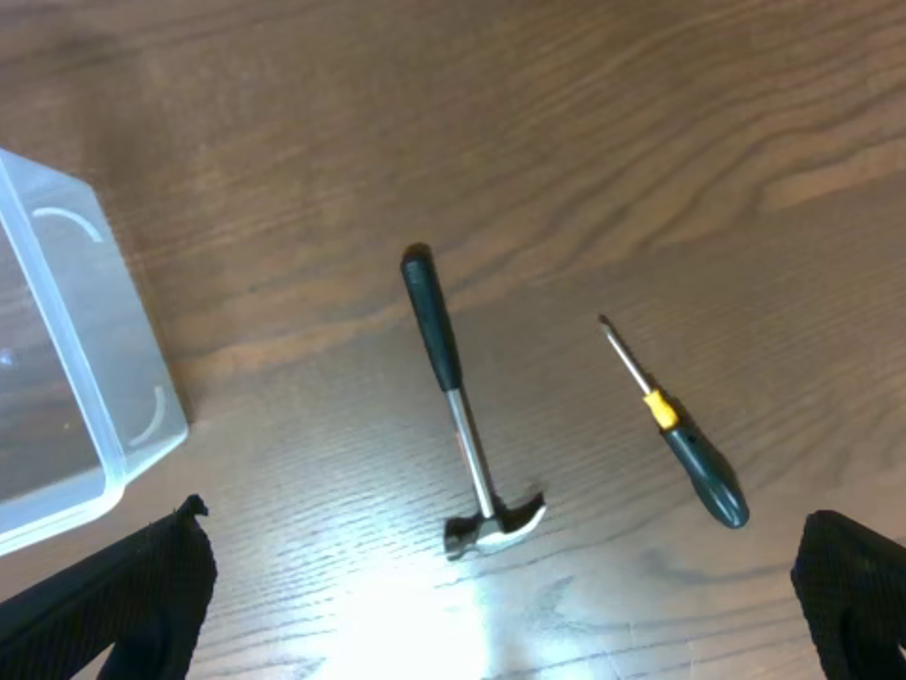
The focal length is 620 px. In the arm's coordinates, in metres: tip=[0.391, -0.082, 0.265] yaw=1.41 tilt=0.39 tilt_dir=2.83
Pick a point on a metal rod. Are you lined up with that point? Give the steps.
Metal rod: at (459, 408)
Spot straight below the gripper: (472, 377)
Error right in the image ≈ -0.008 m
Error up in the image ≈ -0.019 m
Image right, in the arm's axes = (cos(yaw), sin(yaw)) = (cos(1.41), sin(1.41)) = (0.160, 0.987)
Image up, in the arm's axes = (-sin(yaw), cos(yaw)) = (-0.987, 0.160)
Move = error right · image right + error up · image up = -0.008 · (0.160, 0.987) + (-0.019) · (-0.987, 0.160) = (0.017, -0.011) m
Goal = tip + move = (0.391, -0.082) + (0.017, -0.011) = (0.408, -0.093) m
Length of the move = √(0.017² + (-0.011)²) = 0.02025 m
Lined up (within 0.02 m)? 0.02025 ≥ 0.02, so no
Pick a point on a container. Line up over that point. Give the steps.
Container: at (40, 407)
Spot straight below the gripper: (472, 377)
Error right in the image ≈ -0.257 m
Error up in the image ≈ -0.018 m
Image right, in the arm's axes = (cos(yaw), sin(yaw)) = (cos(1.41), sin(1.41)) = (0.160, 0.987)
Image up, in the arm's axes = (-sin(yaw), cos(yaw)) = (-0.987, 0.160)
Move = error right · image right + error up · image up = -0.257 · (0.160, 0.987) + (-0.018) · (-0.987, 0.160) = (-0.023, -0.257) m
Goal = tip + move = (0.391, -0.082) + (-0.023, -0.257) = (0.368, -0.339) m
Length of the move = √((-0.023)² + (-0.257)²) = 0.258 m
Lined up already (within 0.02 m)? 0.258 ≥ 0.02, so no
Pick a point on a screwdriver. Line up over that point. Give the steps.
Screwdriver: at (706, 469)
Spot straight below the gripper: (472, 377)
Error right in the image ≈ 0.141 m
Error up in the image ≈ -0.054 m
Image right, in the arm's axes = (cos(yaw), sin(yaw)) = (cos(1.41), sin(1.41)) = (0.160, 0.987)
Image up, in the arm's axes = (-sin(yaw), cos(yaw)) = (-0.987, 0.160)
Move = error right · image right + error up · image up = 0.141 · (0.160, 0.987) + (-0.054) · (-0.987, 0.160) = (0.076, 0.131) m
Goal = tip + move = (0.391, -0.082) + (0.076, 0.131) = (0.467, 0.049) m
Length of the move = √(0.076² + 0.131²) = 0.151 m
Lined up already (within 0.02 m)? 0.151 ≥ 0.02, so no
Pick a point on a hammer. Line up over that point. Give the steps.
Hammer: at (486, 531)
Spot straight below the gripper: (472, 377)
Error right in the image ≈ 0.009 m
Error up in the image ≈ -0.094 m
Image right, in the arm's axes = (cos(yaw), sin(yaw)) = (cos(1.41), sin(1.41)) = (0.160, 0.987)
Image up, in the arm's axes = (-sin(yaw), cos(yaw)) = (-0.987, 0.160)
Move = error right · image right + error up · image up = 0.009 · (0.160, 0.987) + (-0.094) · (-0.987, 0.160) = (0.094, -0.006) m
Goal = tip + move = (0.391, -0.082) + (0.094, -0.006) = (0.485, -0.088) m
Length of the move = √(0.094² + (-0.006)²) = 0.094 m
Lined up already (within 0.02 m)? 0.094 ≥ 0.02, so no
